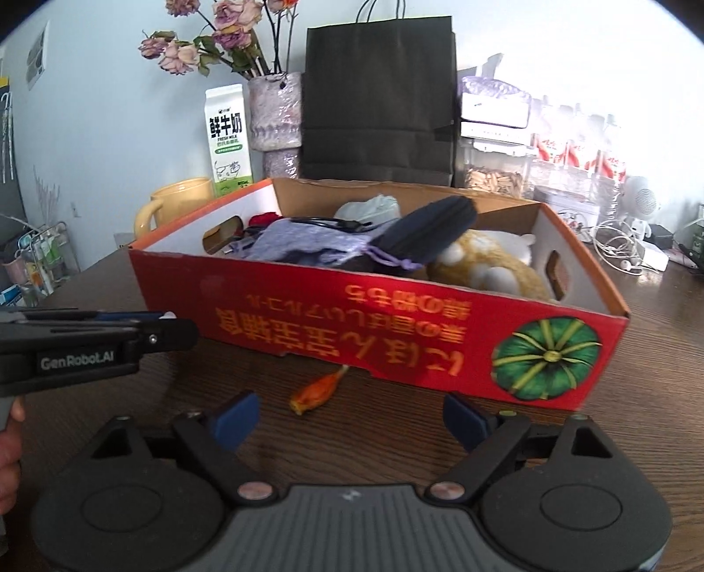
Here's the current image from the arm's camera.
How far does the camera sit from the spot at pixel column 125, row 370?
11.9 cm
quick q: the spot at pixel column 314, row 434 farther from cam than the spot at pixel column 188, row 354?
Nope
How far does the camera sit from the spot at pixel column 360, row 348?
18.2 cm
